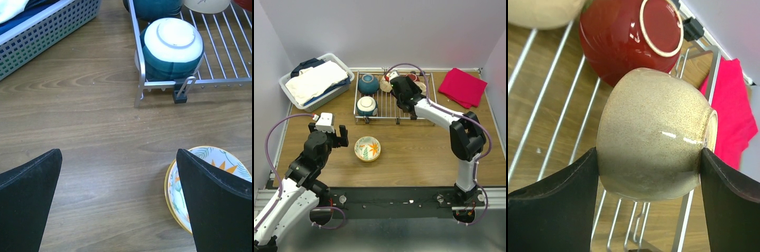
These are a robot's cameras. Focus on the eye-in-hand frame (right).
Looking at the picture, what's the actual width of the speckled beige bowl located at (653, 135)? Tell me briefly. 6.8 cm, roughly.
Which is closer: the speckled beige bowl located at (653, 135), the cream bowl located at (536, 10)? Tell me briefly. I'd say the speckled beige bowl.
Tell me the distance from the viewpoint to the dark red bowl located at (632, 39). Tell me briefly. It's about 19.0 cm away.
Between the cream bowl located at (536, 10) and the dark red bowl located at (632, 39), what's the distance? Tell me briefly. I get 7.8 cm.
